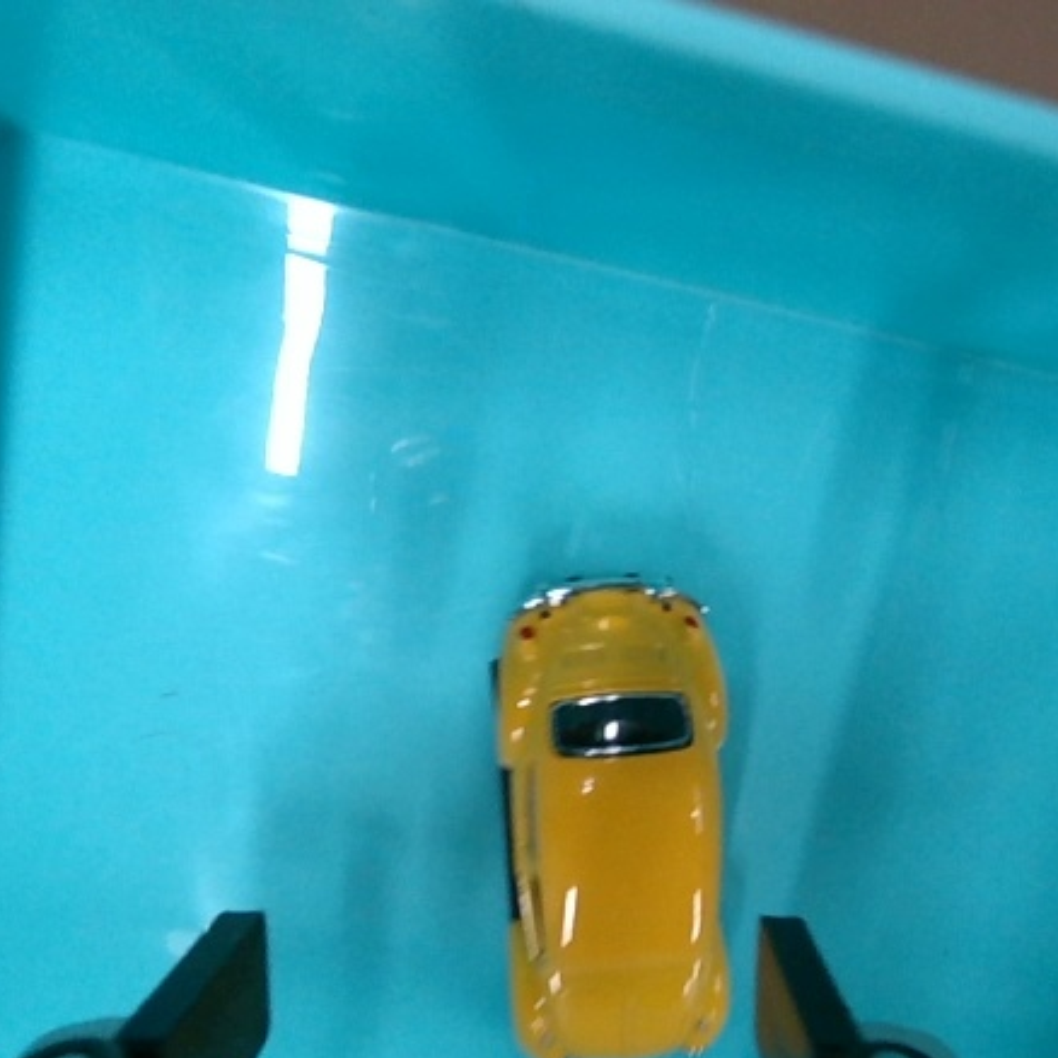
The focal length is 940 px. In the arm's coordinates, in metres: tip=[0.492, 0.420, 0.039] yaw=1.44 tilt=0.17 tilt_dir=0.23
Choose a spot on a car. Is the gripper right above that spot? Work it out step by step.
Car: pixel (612, 856)
Going straight down, the gripper lands at: (513, 925)
Gap right in the picture ≈ 0.017 m
Gap up in the picture ≈ 0.015 m
Picture right, in the arm's axes = (cos(yaw), sin(yaw)) = (cos(1.44), sin(1.44)) = (0.130, 0.991)
Picture up, in the arm's axes = (-sin(yaw), cos(yaw)) = (-0.991, 0.130)
Move = gap right × picture right + gap up × picture up = 0.017 × (0.130, 0.991) + 0.015 × (-0.991, 0.130) = (-0.013, 0.019) m
Target = tip + move = (0.492, 0.420) + (-0.013, 0.019) = (0.479, 0.439) m
Length of the move = √((-0.013)² + 0.019²) = 0.023 m
Lined up (within 0.02 m)? 0.023 ≥ 0.02, so no
